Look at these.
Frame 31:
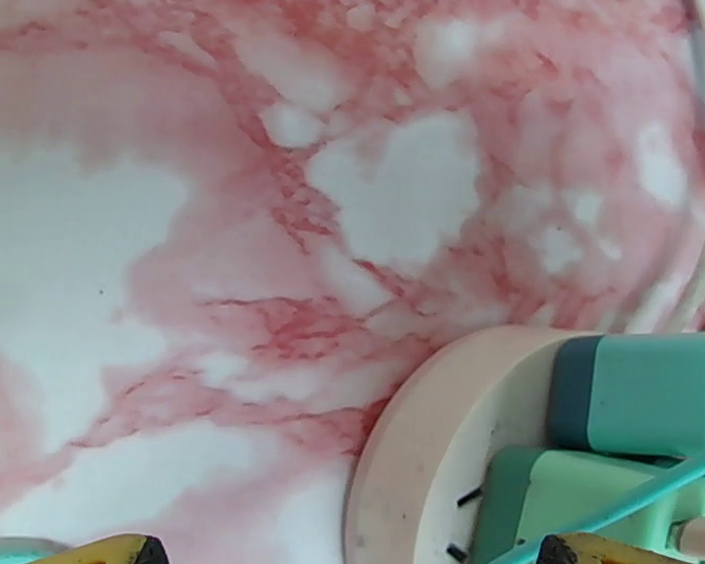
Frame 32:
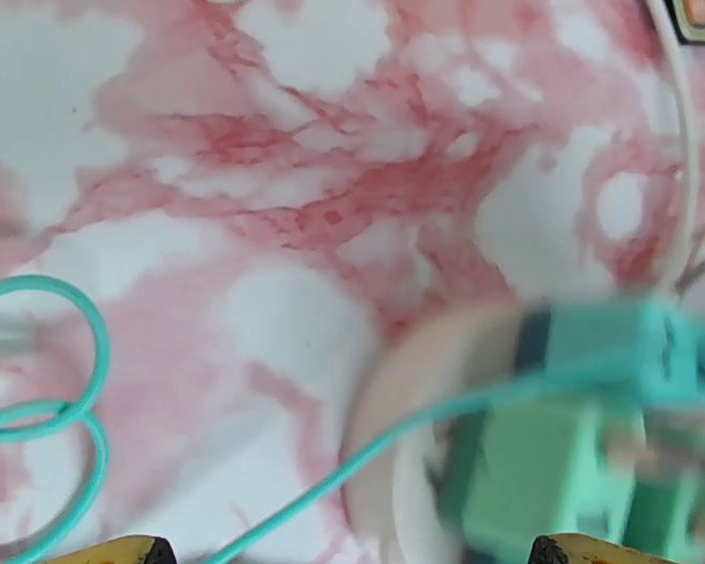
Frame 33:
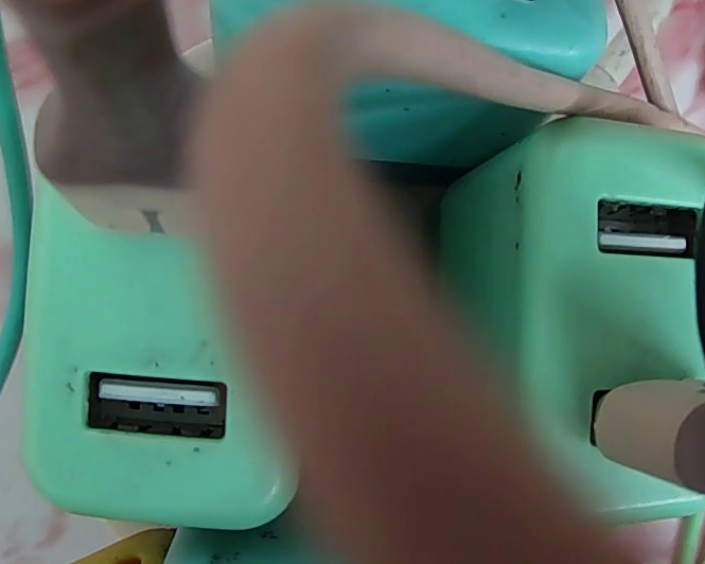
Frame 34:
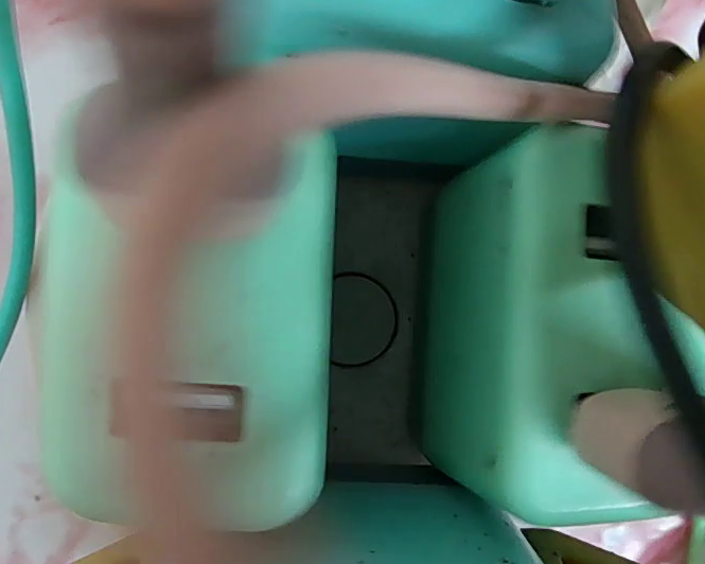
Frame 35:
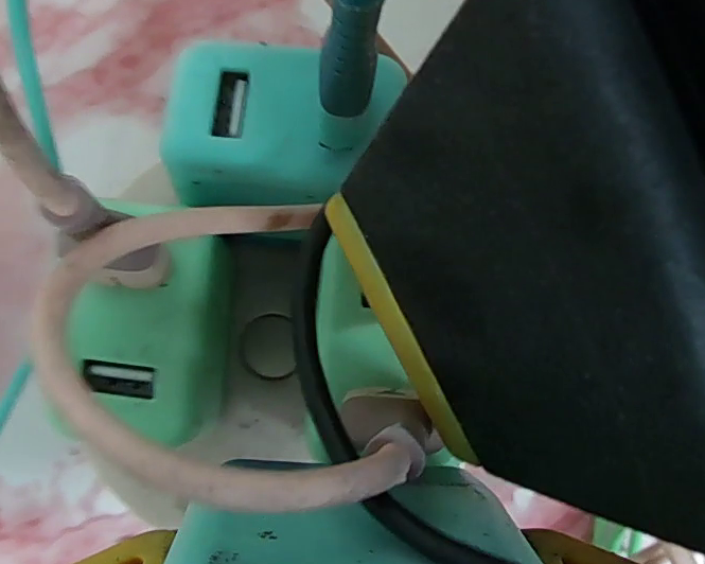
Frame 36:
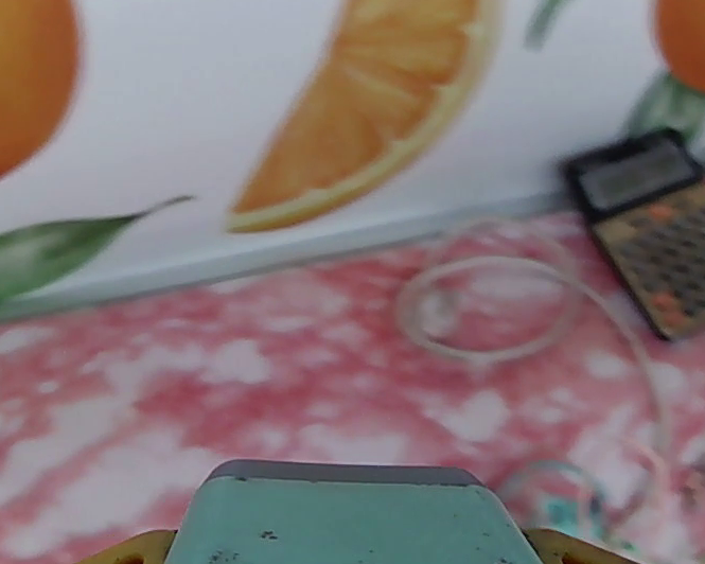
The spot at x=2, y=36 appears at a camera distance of 41.7 cm.
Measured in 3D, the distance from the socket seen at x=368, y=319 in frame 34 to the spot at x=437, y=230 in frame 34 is 1.6 cm.
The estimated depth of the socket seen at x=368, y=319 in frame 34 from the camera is 9.8 cm.
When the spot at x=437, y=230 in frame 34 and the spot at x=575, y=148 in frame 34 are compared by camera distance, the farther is the spot at x=437, y=230 in frame 34.
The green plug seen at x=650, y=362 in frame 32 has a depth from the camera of 14.6 cm.
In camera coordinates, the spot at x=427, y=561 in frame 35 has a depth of 6.8 cm.
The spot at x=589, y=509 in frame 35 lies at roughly 7.1 cm from the camera.
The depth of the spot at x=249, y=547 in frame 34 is 6.5 cm.
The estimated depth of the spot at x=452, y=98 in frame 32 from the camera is 23.1 cm.
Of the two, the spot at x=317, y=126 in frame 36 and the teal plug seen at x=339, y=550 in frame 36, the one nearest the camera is the teal plug seen at x=339, y=550 in frame 36.
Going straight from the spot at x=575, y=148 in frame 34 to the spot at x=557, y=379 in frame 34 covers 2.2 cm.
